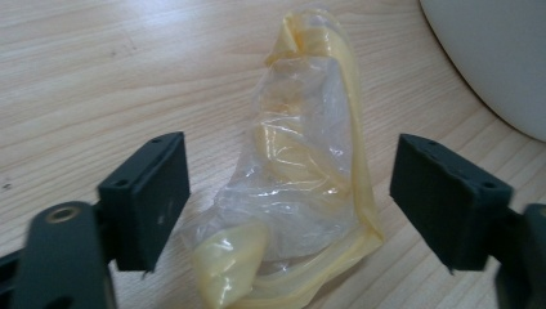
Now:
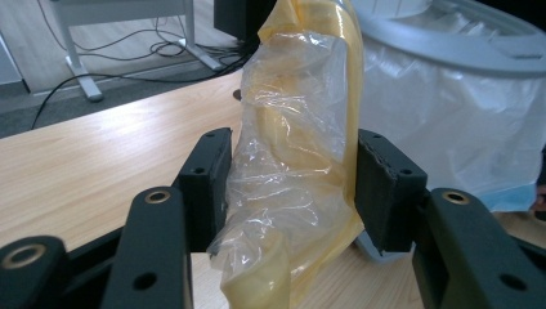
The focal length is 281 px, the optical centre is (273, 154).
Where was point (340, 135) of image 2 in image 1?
moved
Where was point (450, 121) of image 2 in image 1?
out of view
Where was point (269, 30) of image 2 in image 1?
moved
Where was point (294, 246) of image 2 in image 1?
moved
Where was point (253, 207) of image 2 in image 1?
moved
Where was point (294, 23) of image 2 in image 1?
moved
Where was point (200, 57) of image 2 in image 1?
out of view
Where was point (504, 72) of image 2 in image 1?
out of view
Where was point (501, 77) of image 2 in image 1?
out of view
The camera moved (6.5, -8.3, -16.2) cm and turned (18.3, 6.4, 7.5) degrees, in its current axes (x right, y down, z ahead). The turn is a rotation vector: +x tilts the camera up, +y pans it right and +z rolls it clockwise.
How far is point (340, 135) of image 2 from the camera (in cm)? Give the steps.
Same point in image 1: it moved, so can't triangulate
Depth ≈ 9.9 cm
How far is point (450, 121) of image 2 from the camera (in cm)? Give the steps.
Same point in image 1: out of view, so can't triangulate
Depth ≈ 17.7 cm
